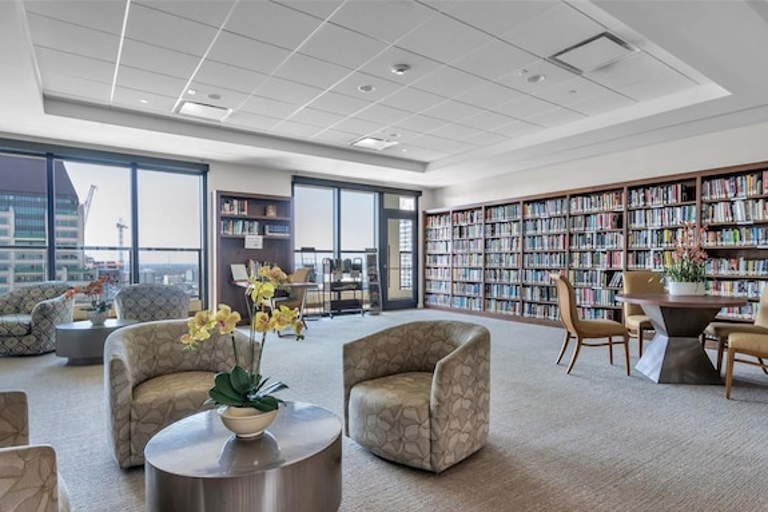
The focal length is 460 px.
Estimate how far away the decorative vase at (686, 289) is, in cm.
457.8
